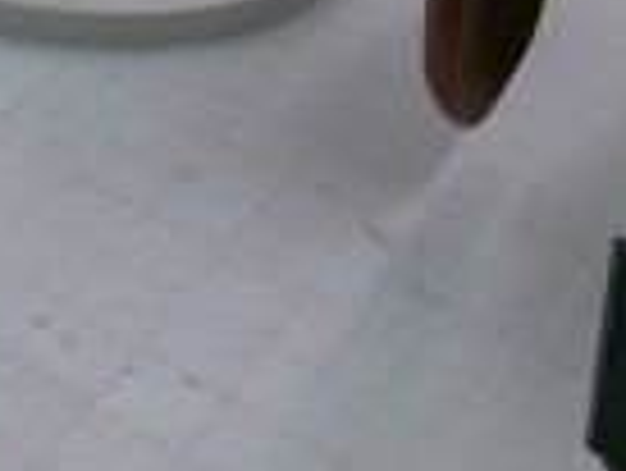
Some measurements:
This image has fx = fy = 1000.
Camera distance of the spot at pixel (235,217)? Answer in a sentence.
The estimated depth of the spot at pixel (235,217) from the camera is 10.6 in.
please estimate depth for the spot at pixel (404,221)
Answer in a sentence.
The spot at pixel (404,221) is at a depth of 11.0 in.
How much distance separates the camera from the spot at pixel (331,162)? Answer in a sentence.
The z-distance from the camera to the spot at pixel (331,162) is 11.5 in.
Seen from the camera, which is farther off, the spot at pixel (175,185) or the spot at pixel (303,422)? Answer in a sentence.
Of the spot at pixel (175,185) and the spot at pixel (303,422), the more remote from the camera is the spot at pixel (175,185).
So how far away from us is the spot at pixel (523,340) in this picture? Answer in a sentence.
Judging by eye, the spot at pixel (523,340) is 10.1 in from the camera.
Straight-line distance, the spot at pixel (486,336) to the spot at pixel (235,217)? Answer in a sentence.
The 3D distance between the spot at pixel (486,336) and the spot at pixel (235,217) comes to 2.8 in.
Are the camera and the spot at pixel (486,336) more than 6 in apart? Return a boolean.
True
What's the straight distance from the spot at pixel (175,185) over to the spot at pixel (303,422)? Answer in a sentence.
The estimated distance from the spot at pixel (303,422) to the spot at pixel (175,185) is 3.2 in.
